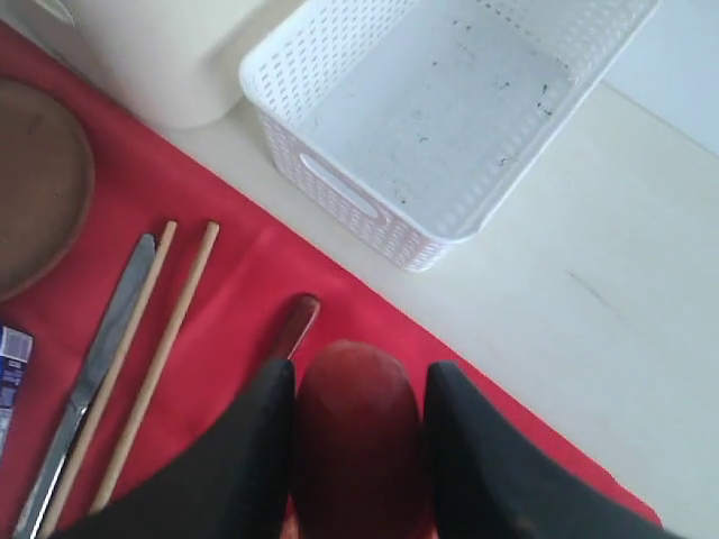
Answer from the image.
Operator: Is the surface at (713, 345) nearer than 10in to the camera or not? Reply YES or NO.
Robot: NO
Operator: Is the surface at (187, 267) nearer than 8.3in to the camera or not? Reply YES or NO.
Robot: NO
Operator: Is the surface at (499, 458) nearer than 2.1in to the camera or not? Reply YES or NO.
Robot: NO
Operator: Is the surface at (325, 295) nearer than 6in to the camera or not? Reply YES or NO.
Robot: NO
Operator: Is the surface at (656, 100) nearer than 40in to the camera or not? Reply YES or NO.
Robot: YES
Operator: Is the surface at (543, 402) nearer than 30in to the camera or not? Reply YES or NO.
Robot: YES
